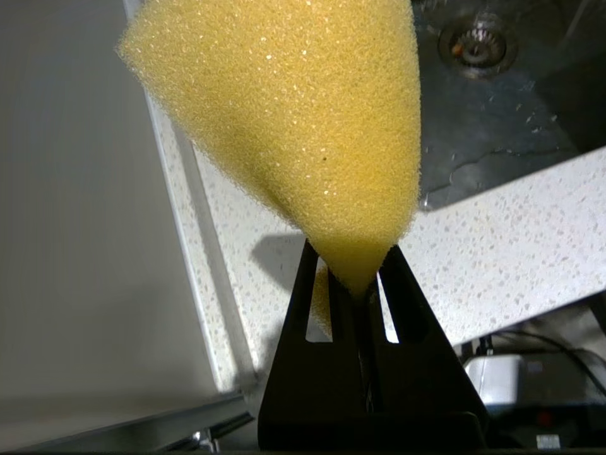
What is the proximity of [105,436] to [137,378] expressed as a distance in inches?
1.51

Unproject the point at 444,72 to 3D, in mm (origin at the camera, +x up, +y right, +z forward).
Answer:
(241, 222, 633)

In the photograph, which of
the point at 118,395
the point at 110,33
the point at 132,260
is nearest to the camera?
the point at 118,395

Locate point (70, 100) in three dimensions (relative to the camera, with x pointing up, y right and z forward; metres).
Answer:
(0.104, -0.189, 0.338)

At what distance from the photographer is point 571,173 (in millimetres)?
314

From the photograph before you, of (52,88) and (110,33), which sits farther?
(110,33)

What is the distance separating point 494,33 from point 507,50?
0.126ft

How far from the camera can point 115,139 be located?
372 mm

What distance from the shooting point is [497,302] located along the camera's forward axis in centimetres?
29.2

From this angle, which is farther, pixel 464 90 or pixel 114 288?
pixel 464 90

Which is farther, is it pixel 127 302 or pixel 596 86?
pixel 596 86

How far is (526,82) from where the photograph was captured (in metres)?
0.596

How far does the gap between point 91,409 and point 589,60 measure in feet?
2.397

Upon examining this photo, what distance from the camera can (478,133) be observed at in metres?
0.584

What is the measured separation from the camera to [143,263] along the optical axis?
334 mm

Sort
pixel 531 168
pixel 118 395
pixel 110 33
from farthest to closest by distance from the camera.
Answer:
pixel 531 168
pixel 110 33
pixel 118 395

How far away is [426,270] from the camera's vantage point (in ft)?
1.005

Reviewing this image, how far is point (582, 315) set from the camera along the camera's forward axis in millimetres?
1026

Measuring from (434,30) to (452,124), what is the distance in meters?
0.175

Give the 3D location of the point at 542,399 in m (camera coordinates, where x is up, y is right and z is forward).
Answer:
(-0.367, 0.511, 0.844)

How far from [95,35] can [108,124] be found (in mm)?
111

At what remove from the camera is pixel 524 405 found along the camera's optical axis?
0.845 metres

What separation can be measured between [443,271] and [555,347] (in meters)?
0.930
